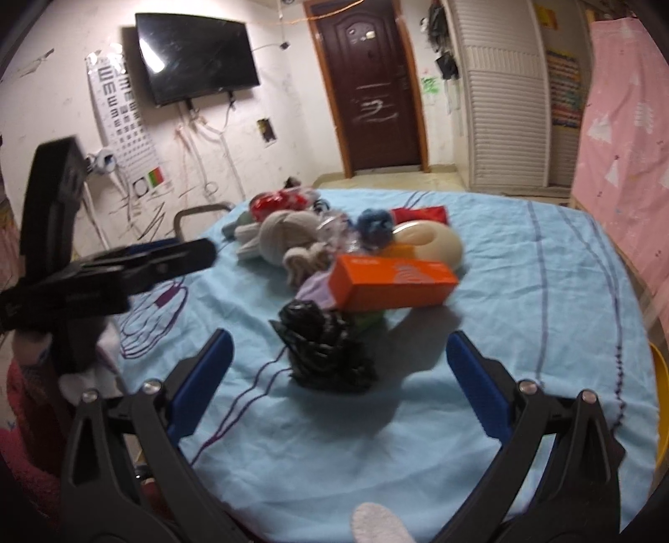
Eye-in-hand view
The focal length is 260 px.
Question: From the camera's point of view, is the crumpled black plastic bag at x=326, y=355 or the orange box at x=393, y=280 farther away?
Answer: the orange box

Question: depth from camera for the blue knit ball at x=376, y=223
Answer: about 20.0 cm

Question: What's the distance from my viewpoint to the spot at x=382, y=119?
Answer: about 228.6 cm

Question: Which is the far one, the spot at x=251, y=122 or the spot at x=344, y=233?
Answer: the spot at x=251, y=122

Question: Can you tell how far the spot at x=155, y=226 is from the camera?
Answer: about 87.6 cm

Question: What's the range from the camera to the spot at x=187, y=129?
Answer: about 98.8 cm

